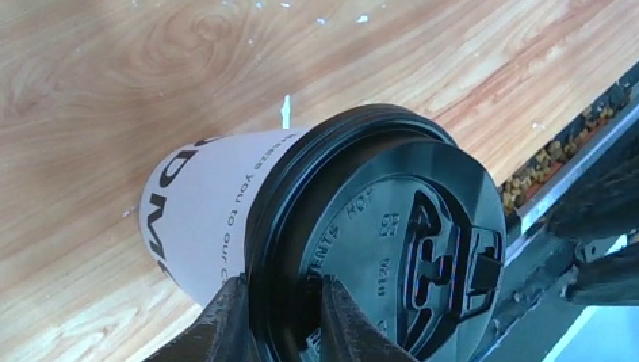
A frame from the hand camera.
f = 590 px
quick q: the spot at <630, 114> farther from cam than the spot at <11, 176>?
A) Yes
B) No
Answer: A
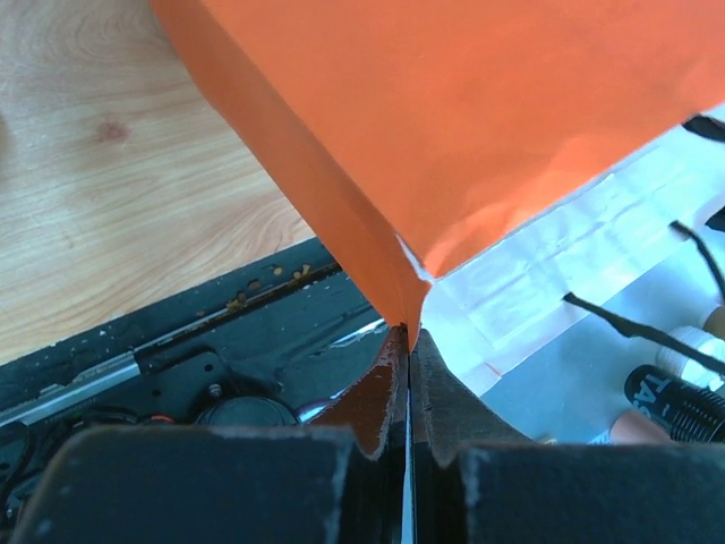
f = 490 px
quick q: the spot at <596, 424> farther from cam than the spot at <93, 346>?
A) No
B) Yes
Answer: B
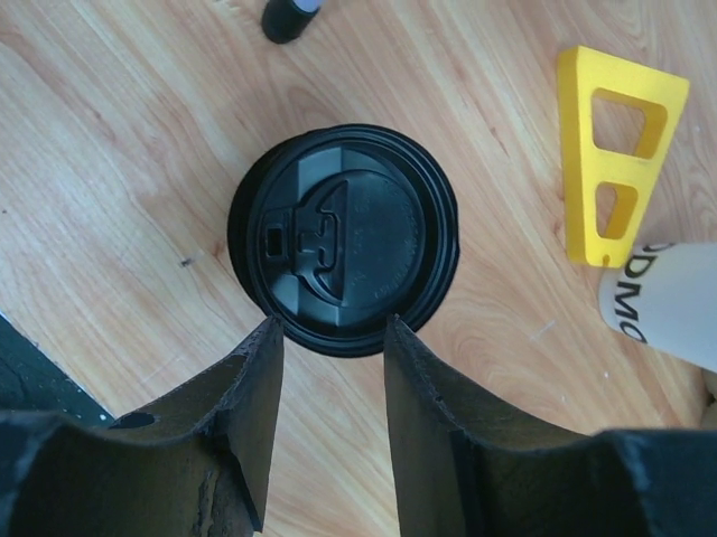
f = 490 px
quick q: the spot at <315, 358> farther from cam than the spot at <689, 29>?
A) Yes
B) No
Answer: B
